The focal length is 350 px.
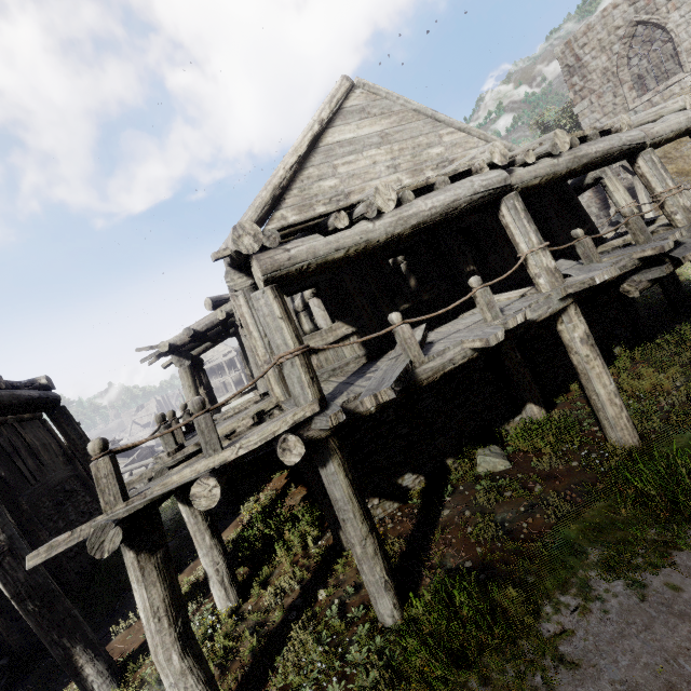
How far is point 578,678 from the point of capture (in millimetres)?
2891

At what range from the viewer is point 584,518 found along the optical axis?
461 cm

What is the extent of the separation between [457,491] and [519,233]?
15.7ft

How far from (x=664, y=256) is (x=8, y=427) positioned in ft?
57.7

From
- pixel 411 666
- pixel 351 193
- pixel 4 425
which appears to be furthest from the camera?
pixel 4 425

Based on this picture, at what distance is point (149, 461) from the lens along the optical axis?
28.1 metres

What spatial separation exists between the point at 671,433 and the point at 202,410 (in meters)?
7.02

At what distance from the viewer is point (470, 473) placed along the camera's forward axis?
693 cm

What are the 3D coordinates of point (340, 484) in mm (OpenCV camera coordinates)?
(-61, 1730, 4309)

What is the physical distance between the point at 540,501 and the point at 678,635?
7.52ft

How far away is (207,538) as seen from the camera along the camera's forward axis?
5.86 m

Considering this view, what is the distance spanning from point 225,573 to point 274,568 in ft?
3.53

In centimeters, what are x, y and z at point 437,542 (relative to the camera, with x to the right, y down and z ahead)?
(147, 313, 549)

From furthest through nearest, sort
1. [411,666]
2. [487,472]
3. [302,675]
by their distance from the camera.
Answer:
1. [487,472]
2. [302,675]
3. [411,666]

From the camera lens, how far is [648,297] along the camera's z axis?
12.8m

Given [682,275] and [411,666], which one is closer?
[411,666]

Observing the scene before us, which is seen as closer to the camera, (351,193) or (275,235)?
(275,235)

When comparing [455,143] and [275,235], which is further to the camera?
[455,143]

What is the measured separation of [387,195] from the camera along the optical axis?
5340mm

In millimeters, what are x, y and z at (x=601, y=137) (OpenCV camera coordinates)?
(5355, -4340, 7215)

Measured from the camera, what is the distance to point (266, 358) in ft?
20.7

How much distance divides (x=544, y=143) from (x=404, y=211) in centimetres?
377

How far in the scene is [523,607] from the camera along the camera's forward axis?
3.69 metres
